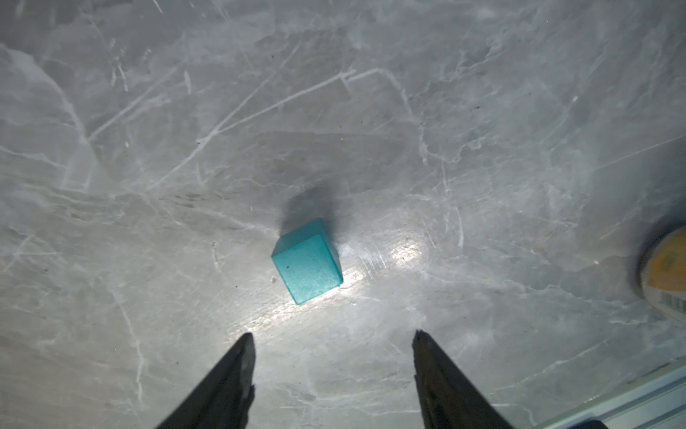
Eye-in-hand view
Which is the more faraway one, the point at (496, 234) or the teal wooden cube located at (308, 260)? It would be the point at (496, 234).
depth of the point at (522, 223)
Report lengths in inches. Roughly 6.5 inches.
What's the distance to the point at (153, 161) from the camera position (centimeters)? Estimated at 14.2 centimeters.
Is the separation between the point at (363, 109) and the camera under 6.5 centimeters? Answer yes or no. No
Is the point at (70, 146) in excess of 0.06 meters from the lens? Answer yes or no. Yes
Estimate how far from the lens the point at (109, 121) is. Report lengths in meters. About 0.136 meters from the camera.
